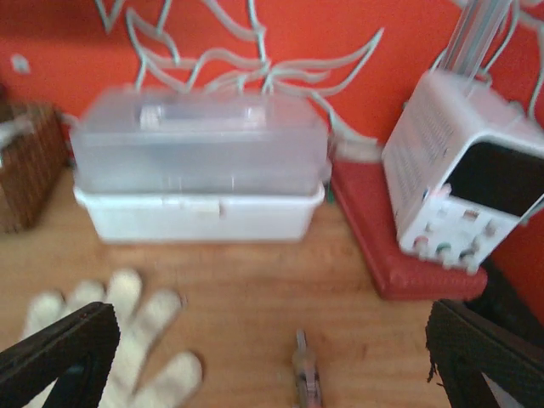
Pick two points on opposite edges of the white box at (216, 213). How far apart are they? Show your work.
Real size ≈ 24.4 cm
Edge pixels: (89, 214), (312, 213)
Size in pixels = √((312 − 89)² + (214 − 213)²) = 223 px
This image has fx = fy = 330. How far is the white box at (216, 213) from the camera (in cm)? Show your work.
Depth = focal length × real size ÷ size in pixels = 330 × 24.4 ÷ 223 = 36.1 cm
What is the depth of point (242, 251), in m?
0.393
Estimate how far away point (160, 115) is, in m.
0.346
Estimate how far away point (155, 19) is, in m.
0.410
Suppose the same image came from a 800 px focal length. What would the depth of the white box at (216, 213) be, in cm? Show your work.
Depth = focal length × real size ÷ size in pixels = 800 × 24.4 ÷ 223 = 87.5 cm
